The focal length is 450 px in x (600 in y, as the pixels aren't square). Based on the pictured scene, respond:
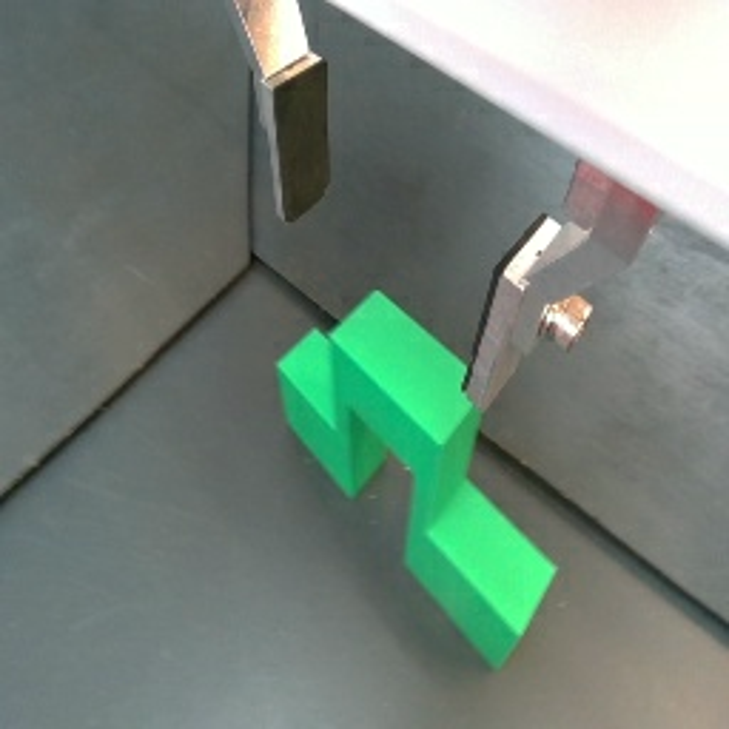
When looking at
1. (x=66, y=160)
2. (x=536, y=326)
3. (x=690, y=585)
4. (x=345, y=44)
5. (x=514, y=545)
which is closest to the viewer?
(x=536, y=326)

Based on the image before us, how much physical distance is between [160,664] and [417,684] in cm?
12.8

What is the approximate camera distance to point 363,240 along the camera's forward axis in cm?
31.5

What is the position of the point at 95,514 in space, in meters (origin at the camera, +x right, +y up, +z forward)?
(-0.155, -0.065, 0.263)

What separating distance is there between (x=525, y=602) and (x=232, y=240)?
0.917ft

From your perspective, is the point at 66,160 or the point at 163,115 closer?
the point at 66,160

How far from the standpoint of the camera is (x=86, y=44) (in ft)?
0.96

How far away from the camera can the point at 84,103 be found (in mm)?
292

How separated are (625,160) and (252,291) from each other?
316 millimetres

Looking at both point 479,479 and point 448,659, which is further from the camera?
point 479,479

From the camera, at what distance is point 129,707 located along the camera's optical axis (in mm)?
213

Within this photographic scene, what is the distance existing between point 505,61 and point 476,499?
17.1cm

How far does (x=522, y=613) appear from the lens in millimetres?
189

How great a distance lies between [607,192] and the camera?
84mm

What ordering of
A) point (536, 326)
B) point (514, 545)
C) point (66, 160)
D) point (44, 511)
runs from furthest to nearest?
point (66, 160) > point (44, 511) > point (514, 545) > point (536, 326)

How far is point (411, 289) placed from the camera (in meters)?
0.30

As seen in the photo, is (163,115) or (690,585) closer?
(690,585)

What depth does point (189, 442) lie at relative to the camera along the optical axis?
28.6 cm

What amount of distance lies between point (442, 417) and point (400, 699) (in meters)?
0.12

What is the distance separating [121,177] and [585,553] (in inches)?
13.54

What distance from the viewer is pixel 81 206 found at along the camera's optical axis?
29.0 centimetres

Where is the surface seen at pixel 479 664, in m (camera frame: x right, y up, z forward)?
(0.062, -0.111, 0.221)

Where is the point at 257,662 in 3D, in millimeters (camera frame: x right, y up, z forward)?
(-49, -111, 223)
